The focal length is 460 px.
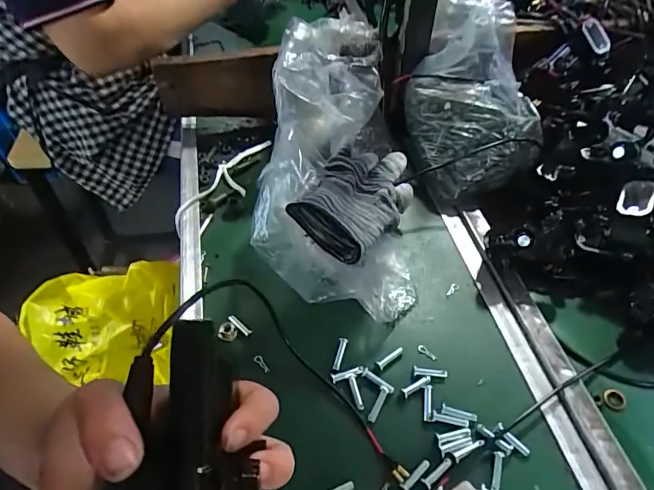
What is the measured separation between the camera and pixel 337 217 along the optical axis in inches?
14.86

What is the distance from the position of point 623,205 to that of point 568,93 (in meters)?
0.159

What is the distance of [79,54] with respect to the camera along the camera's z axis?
0.628 m

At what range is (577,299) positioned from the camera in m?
0.431

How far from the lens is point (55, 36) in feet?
2.005

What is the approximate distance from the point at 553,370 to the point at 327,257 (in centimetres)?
20.8

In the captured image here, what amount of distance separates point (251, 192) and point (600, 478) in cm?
40.1

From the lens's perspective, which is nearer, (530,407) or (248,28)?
(530,407)

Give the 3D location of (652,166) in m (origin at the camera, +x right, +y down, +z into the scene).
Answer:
(0.299, -0.072, 0.419)

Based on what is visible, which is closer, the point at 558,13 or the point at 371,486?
the point at 371,486

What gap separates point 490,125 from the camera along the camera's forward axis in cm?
48.6

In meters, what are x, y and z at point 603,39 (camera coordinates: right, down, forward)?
(0.322, -0.240, 0.536)

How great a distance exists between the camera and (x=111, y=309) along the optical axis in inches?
29.89

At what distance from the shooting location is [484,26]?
519 mm

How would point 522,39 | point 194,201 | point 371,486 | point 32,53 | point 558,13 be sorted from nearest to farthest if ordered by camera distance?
1. point 371,486
2. point 194,201
3. point 522,39
4. point 558,13
5. point 32,53

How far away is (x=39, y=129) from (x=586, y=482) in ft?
2.882

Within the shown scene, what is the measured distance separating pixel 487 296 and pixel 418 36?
0.390 m

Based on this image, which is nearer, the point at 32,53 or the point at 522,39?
the point at 522,39

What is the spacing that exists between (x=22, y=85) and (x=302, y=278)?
64.5cm

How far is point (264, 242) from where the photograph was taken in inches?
16.23

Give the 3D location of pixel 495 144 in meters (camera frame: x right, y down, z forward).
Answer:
(0.174, -0.104, 0.475)

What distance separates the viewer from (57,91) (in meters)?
0.729

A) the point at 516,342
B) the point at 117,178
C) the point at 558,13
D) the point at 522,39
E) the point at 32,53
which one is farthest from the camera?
the point at 117,178
